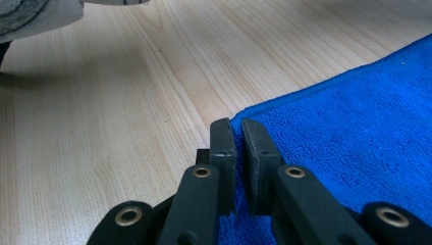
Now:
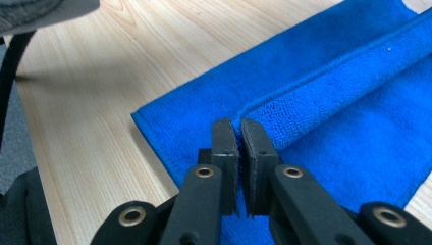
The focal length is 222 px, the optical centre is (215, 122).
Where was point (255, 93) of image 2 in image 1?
[340, 176]
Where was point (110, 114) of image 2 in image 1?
[111, 180]
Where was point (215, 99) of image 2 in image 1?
hidden
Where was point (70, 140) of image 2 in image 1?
[49, 220]
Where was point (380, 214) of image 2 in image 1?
on the gripper
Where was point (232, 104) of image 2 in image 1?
hidden
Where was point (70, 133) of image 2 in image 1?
[51, 206]
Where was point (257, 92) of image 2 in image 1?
[343, 175]
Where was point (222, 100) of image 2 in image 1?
hidden
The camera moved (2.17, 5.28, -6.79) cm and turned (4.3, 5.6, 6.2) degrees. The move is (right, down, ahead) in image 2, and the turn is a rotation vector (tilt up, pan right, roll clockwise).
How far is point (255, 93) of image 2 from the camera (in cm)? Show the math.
In image 1: (340, 176)
Lens distortion: small
Without the rotation = (340, 176) rotated by (-4.3, -5.6, -6.2) degrees = (321, 178)
Parallax in y = 178 - 93 = 85 px
Pixels from centre = 178 - 122 = 56 px
Depth = (focal length * move down - pixels from centre * move ahead) / parallax = (222 * 5.28 - 56 * (-6.79)) / 85 = (1172.16 - (-380.24)) / 85 = 1552.4 / 85 = 18.3 cm
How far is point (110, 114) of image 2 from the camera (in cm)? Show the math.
In image 1: (111, 180)
Lens distortion: small
Without the rotation = (111, 180) rotated by (-4.3, -5.6, -6.2) degrees = (89, 215)
Parallax in y = 215 - 114 = 101 px
Pixels from centre = 215 - 122 = 93 px
Depth = (focal length * move down - pixels from centre * move ahead) / parallax = (222 * 5.28 - 93 * (-6.79)) / 101 = (1172.16 - (-631.47)) / 101 = 1803.63 / 101 = 17.9 cm
